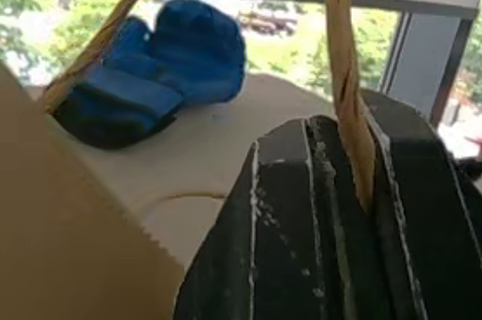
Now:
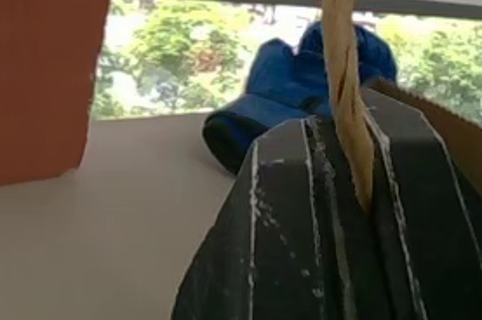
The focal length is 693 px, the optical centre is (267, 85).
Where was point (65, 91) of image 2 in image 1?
out of view
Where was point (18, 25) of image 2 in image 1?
out of view
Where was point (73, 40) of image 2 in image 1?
out of view
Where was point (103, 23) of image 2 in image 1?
out of view
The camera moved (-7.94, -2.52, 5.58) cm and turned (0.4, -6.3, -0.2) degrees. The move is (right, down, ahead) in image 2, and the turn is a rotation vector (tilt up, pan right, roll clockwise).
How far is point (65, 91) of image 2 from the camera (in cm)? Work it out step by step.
In image 1: out of view, so can't triangulate
Depth ≈ 49.0 cm
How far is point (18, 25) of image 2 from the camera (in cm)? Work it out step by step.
In image 1: out of view, so can't triangulate
Depth ≈ 44.7 cm
